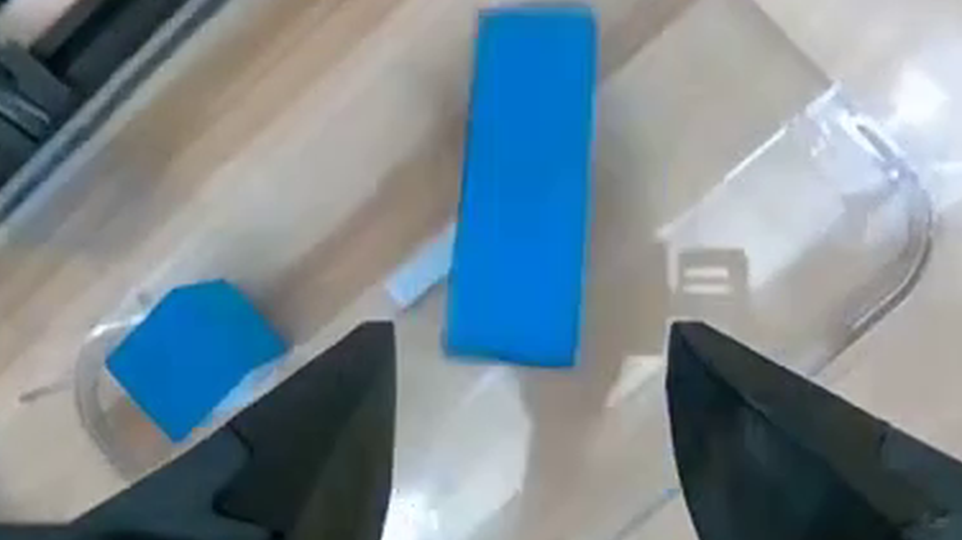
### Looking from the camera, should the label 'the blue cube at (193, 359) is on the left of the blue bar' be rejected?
no

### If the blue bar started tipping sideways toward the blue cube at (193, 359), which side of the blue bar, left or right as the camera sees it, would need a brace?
left

